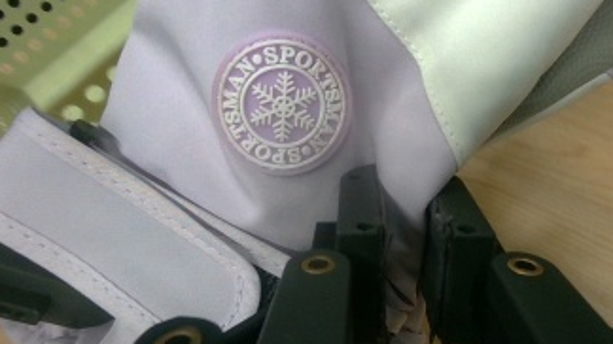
Q1. The round snowflake badge width?
A1. about 0.028 metres

Q2. Checking: how far is the round snowflake badge from my camera right now?
A2. about 0.088 metres

